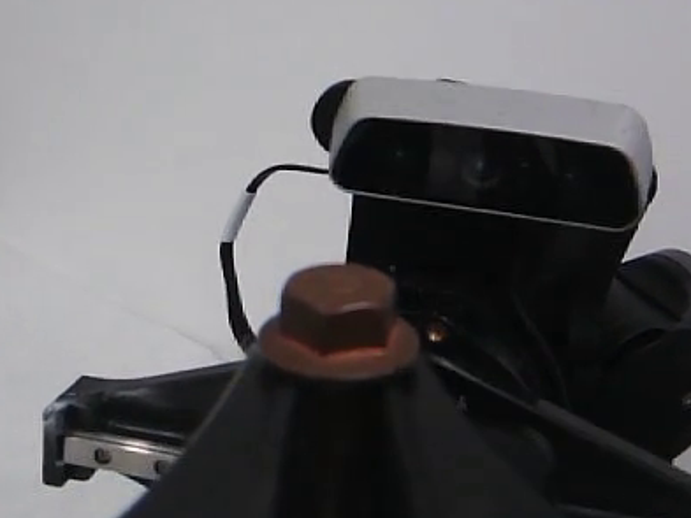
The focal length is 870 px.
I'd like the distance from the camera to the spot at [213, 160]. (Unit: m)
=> 0.755
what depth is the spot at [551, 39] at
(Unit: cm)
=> 64.1
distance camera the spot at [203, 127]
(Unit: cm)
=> 74.8
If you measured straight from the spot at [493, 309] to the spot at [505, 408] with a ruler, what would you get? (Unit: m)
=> 0.053
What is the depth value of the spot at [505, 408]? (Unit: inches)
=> 7.4
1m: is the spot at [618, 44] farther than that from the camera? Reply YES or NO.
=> NO
